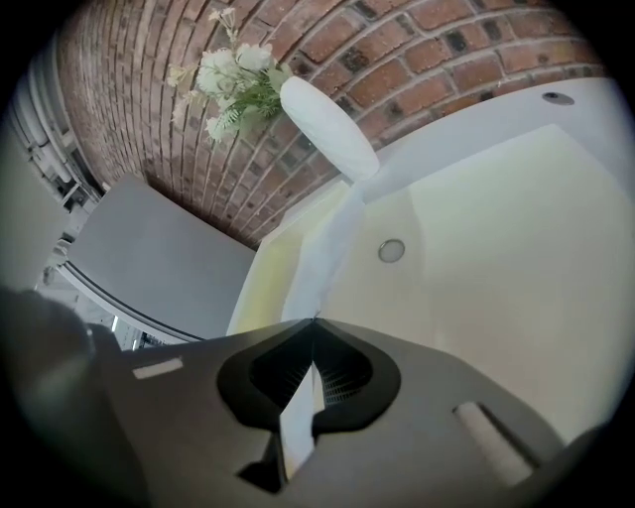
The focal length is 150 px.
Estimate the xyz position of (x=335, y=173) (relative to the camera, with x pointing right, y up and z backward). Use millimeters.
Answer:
(51, 203, -370)

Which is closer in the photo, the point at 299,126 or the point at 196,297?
the point at 299,126

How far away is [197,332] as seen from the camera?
19.79 inches

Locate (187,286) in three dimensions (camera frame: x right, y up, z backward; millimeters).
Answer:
(-566, -160, -525)

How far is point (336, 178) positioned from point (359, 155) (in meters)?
0.155

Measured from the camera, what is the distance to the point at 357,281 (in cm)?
16.6

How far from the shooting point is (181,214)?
558 millimetres

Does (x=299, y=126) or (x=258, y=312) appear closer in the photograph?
(x=299, y=126)

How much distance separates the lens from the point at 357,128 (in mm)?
201

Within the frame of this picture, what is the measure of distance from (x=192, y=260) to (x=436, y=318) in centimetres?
80.8

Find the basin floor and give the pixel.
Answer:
[496,258]

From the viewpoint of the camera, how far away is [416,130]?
0.724ft

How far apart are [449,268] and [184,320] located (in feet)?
2.704

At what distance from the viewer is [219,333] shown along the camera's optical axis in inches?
22.31

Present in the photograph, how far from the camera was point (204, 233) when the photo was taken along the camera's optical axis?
62.9cm

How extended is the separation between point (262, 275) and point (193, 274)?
524mm

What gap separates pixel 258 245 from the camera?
2.927 feet

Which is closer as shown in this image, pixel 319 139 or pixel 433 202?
pixel 433 202

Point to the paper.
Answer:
(332,254)
